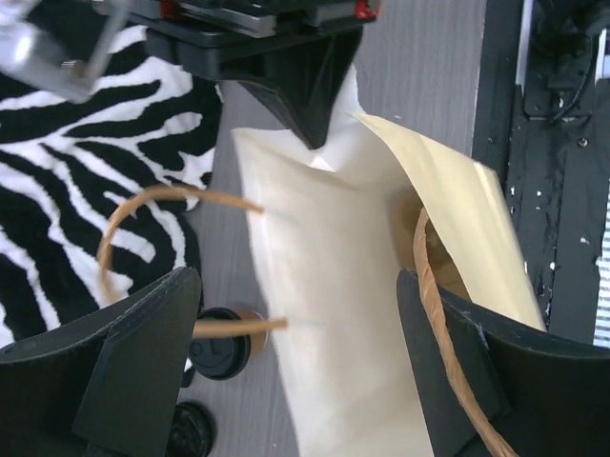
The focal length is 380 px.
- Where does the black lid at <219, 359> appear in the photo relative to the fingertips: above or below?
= below
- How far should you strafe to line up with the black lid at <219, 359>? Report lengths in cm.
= 10.0 left
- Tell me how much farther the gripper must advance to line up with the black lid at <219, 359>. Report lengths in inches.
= 3.4
